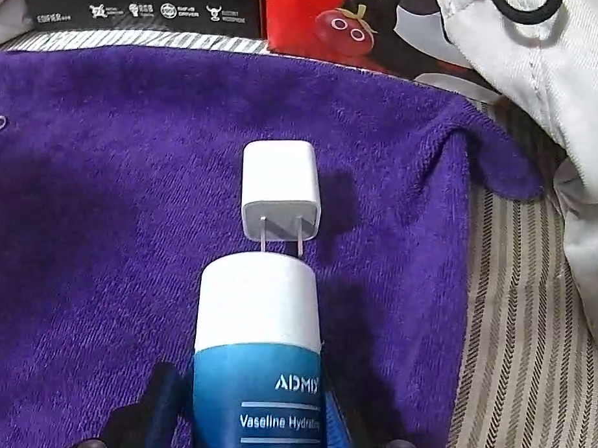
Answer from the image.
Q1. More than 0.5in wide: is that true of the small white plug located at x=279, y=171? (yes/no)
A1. yes

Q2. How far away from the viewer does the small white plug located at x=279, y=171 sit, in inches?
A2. approximately 5.3in

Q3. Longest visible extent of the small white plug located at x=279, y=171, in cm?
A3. approximately 3.7cm

